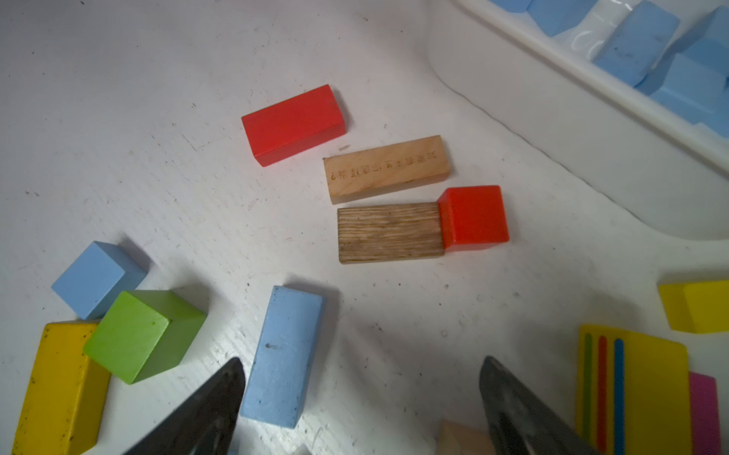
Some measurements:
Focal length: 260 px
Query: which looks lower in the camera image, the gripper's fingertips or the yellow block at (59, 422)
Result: the yellow block at (59, 422)
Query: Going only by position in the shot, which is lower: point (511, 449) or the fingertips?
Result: point (511, 449)
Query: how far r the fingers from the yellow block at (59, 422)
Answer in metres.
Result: 0.158m
